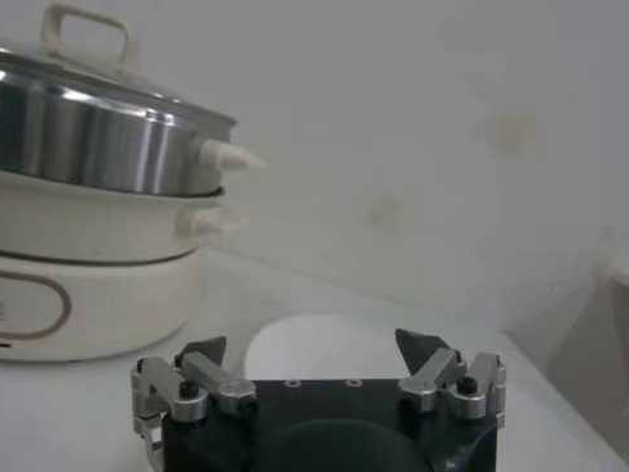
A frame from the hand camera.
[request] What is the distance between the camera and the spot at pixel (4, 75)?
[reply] 25.0 centimeters
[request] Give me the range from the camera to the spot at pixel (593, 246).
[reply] 71.5 centimeters
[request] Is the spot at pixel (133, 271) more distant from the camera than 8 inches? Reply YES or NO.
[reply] YES
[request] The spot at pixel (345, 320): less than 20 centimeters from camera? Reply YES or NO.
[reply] NO
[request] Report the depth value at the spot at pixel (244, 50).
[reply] 68.9 centimeters
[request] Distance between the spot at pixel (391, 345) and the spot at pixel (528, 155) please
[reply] 39.9 centimeters
